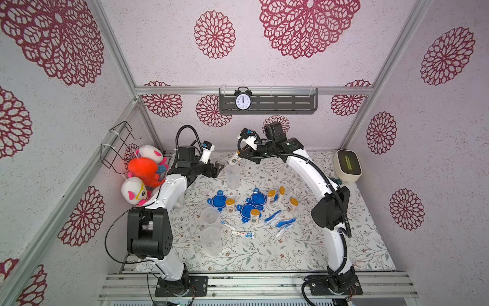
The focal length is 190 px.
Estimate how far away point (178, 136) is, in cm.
70.0
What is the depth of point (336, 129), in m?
1.160
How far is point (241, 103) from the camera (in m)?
0.919
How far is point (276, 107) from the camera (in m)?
0.957
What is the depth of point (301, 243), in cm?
87.1
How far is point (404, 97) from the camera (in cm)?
79.7
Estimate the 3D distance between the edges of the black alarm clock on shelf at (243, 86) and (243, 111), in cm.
12.5
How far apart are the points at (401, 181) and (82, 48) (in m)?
1.337
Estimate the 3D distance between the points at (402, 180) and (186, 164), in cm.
90.1
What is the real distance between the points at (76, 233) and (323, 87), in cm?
118.8
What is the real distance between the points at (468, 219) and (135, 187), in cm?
118.3
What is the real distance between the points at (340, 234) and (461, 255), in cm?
37.8
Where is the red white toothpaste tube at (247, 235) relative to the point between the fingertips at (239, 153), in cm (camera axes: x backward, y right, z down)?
-2.9, 3.6, 37.6
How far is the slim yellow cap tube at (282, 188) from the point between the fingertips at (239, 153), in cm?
27.1
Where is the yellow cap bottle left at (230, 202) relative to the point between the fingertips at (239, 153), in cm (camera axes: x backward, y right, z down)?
-2.2, -4.4, 22.4
